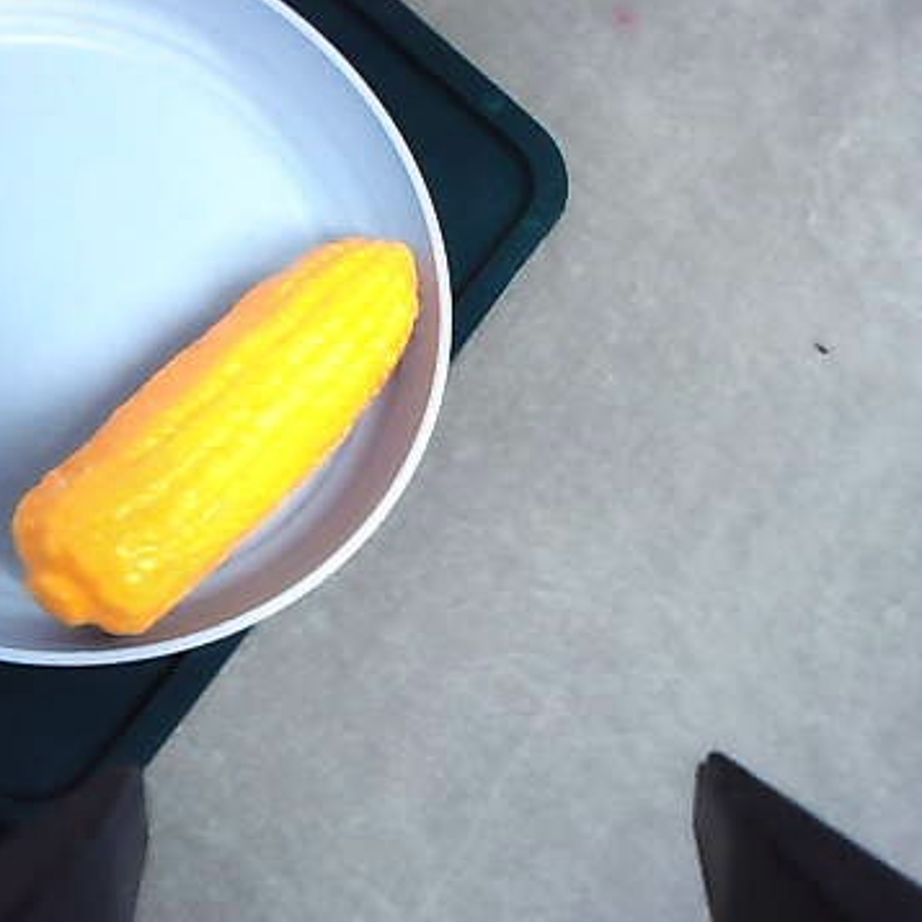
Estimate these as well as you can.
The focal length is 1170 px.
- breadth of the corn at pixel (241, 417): 4.4 cm.
